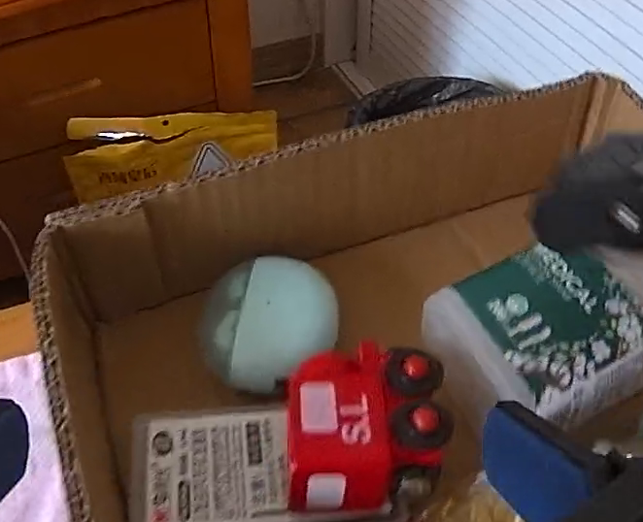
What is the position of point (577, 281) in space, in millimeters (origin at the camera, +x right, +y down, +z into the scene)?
(89, 8, 242)

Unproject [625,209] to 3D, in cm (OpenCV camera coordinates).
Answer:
(7.2, -1.2, 16.1)

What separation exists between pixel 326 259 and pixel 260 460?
0.105m

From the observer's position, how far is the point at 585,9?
29.24 inches

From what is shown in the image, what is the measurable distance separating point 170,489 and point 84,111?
645 mm

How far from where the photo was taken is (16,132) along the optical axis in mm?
750

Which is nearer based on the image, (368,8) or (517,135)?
(517,135)

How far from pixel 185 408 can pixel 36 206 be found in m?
0.655

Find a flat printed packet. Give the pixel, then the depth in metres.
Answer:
(206, 477), 0.224 metres

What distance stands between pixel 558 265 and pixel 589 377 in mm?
45

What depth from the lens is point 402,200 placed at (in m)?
0.304

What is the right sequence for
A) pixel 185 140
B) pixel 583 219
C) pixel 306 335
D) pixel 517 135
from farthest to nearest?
pixel 185 140
pixel 517 135
pixel 306 335
pixel 583 219

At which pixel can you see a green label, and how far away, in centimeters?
(557, 333), 22.9 centimeters

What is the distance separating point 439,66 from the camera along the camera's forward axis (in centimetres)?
109.9

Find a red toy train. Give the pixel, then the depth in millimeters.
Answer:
(360,430), 205 millimeters

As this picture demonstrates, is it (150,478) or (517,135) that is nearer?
(150,478)

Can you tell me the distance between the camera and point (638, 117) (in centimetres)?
28.7

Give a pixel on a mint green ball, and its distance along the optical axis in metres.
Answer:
(268, 314), 0.259 metres

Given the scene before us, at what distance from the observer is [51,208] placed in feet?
2.773

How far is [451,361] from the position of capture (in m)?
0.242

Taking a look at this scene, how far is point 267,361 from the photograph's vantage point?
250 mm

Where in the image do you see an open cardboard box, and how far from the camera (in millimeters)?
[90, 246], 252 millimeters
